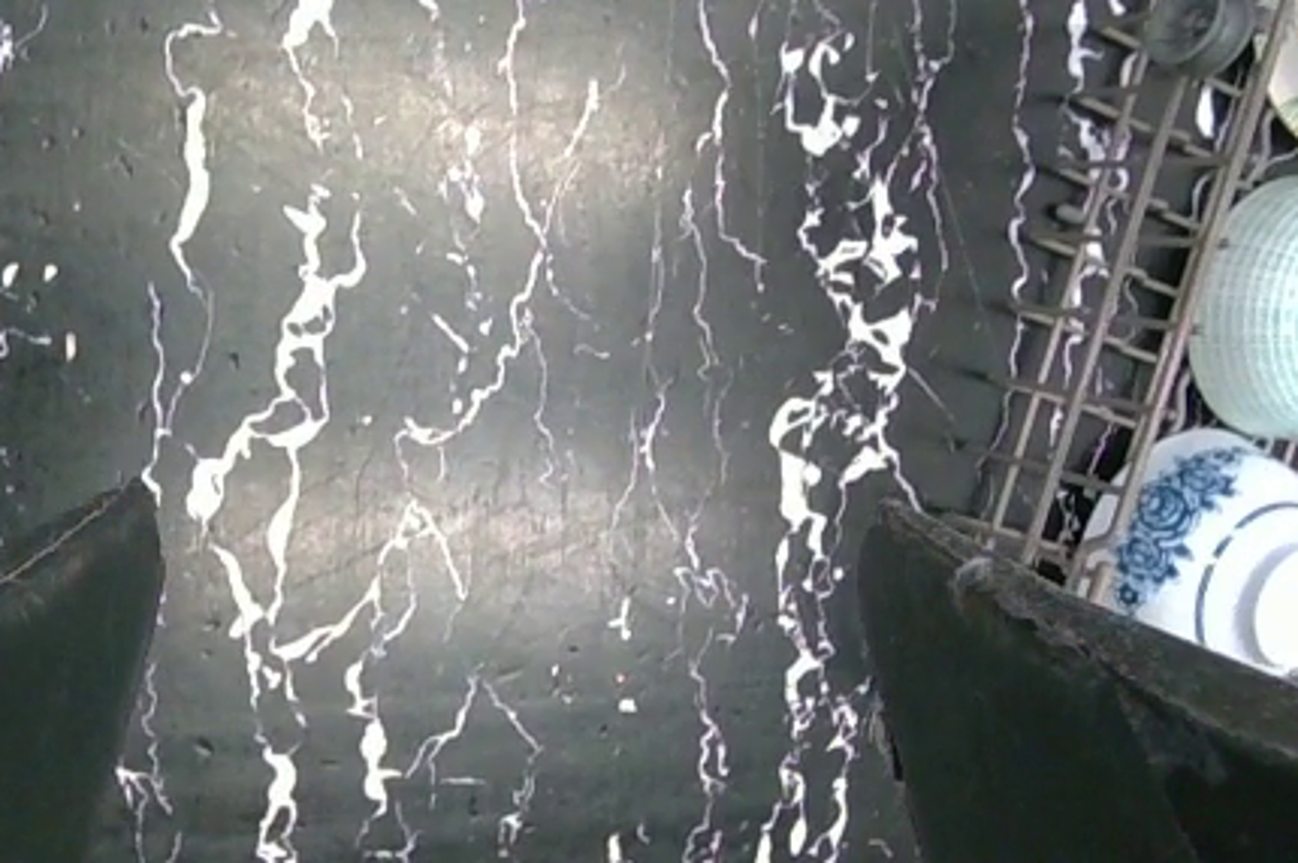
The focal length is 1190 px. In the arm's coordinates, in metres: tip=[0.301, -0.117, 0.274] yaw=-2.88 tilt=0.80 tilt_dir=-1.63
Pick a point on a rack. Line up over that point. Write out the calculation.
Rack: pixel (1166, 19)
Going straight down, the gripper lands at: (276, 324)
Gap right in the image ~ 0.299 m
Gap up in the image ~ 0.105 m
Image right, in the arm's axes = (cos(yaw), sin(yaw)) = (cos(-2.88), sin(-2.88)) = (-0.966, -0.259)
Image up, in the arm's axes = (-sin(yaw), cos(yaw)) = (0.259, -0.966)
Move = gap right * image right + gap up * image up = 0.299 * (-0.966, -0.259) + 0.105 * (0.259, -0.966) = (-0.262, -0.179) m
Goal = tip + move = (0.301, -0.117) + (-0.262, -0.179) = (0.039, -0.296) m
Distance to move = sqrt((-0.262)**2 + (-0.179)**2) = 0.317 m
Already lined up (within 0.02 m)? 0.317 >= 0.02, so no
